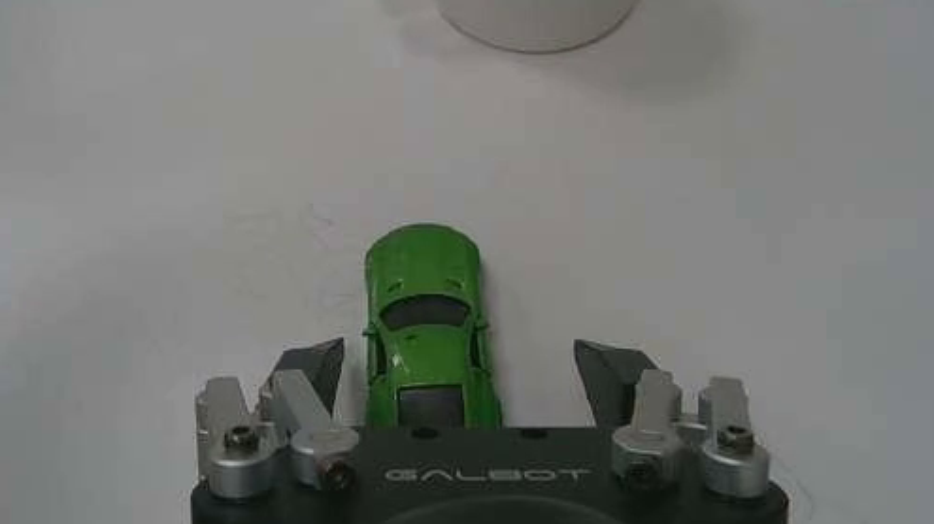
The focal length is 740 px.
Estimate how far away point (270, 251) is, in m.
0.26
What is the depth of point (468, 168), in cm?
27.5
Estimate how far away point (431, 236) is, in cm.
23.9
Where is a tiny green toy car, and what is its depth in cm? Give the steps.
Pixel: (427, 328)
Opposite edges: (366, 327), (485, 324)
Size in the image = sqrt((485 - 366)^2 + (327 - 324)^2) = 119 px
Actual size ≈ 3.5 cm
Distance from the camera = focal length * actual size / size in the image = 740 * 3.5 / 119 = 21.8 cm
